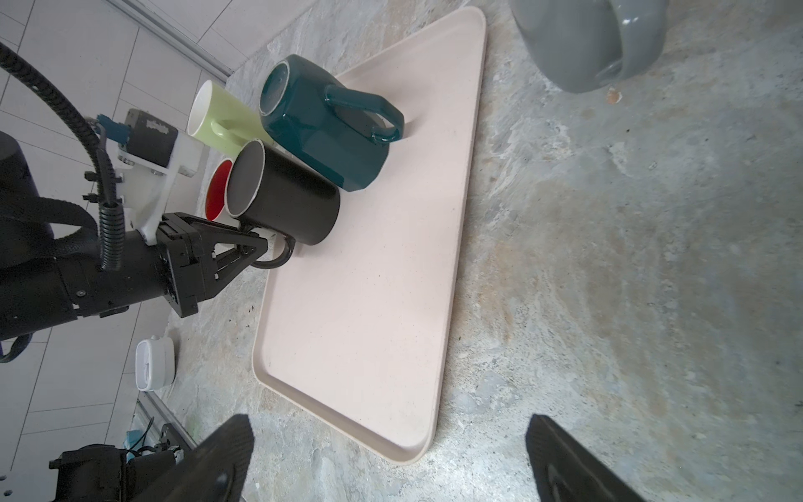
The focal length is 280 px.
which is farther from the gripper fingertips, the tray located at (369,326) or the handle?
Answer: the handle
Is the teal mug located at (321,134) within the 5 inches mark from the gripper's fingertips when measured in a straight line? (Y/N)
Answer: N
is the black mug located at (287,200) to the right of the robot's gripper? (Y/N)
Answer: N
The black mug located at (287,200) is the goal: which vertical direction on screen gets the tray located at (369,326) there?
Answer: up
